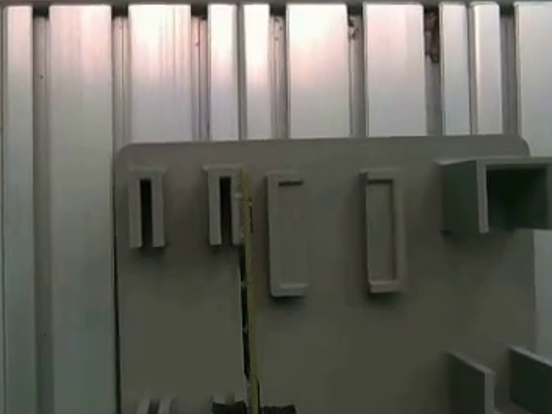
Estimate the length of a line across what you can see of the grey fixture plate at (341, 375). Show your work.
Physical span ≈ 20.6 cm
Edge pixels: (119, 329), (533, 320)
Span in the image = √((533 - 119)² + (329 - 320)²) = 414 px
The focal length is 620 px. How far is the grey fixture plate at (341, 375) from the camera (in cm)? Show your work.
Depth = focal length × physical span / span in the image = 620 × 20.6 / 414 = 30.9 cm
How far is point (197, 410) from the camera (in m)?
0.30
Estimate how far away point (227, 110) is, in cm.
31.1
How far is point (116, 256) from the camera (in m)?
0.31
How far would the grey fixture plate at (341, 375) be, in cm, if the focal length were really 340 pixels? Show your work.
Depth = focal length × physical span / span in the image = 340 × 20.6 / 414 = 16.9 cm
